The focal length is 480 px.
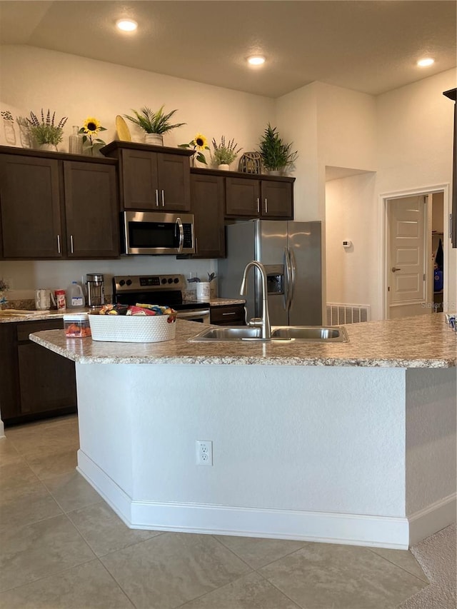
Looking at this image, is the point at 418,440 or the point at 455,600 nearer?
the point at 455,600

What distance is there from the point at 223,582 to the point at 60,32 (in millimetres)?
4040

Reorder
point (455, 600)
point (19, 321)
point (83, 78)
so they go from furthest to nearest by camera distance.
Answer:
point (83, 78) > point (19, 321) > point (455, 600)

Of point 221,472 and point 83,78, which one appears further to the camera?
point 83,78

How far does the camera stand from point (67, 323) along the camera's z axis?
2385mm

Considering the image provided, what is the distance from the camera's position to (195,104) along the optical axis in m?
5.03

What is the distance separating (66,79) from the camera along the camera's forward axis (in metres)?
4.27

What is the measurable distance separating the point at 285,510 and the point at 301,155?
4.11 metres

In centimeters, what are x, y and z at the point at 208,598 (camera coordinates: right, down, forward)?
(-7, 107, 174)

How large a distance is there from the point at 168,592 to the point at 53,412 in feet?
8.07

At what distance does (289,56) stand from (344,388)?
3.53 metres

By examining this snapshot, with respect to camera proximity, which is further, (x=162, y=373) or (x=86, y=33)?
(x=86, y=33)

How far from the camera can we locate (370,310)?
18.5 feet

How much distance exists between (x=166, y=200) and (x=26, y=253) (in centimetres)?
133

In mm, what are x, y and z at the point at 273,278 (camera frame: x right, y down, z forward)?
(452, -256, 4742)

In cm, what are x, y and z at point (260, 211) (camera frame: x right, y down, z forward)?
(35, -101, 516)

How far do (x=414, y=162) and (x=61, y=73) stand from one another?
3665 millimetres

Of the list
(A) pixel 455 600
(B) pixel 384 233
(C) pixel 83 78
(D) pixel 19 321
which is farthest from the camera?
(B) pixel 384 233

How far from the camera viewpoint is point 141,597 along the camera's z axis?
1.74m

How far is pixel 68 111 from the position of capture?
4289 mm

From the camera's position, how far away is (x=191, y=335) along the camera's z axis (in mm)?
2404

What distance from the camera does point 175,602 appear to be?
1719 mm

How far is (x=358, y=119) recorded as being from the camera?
5.41 m
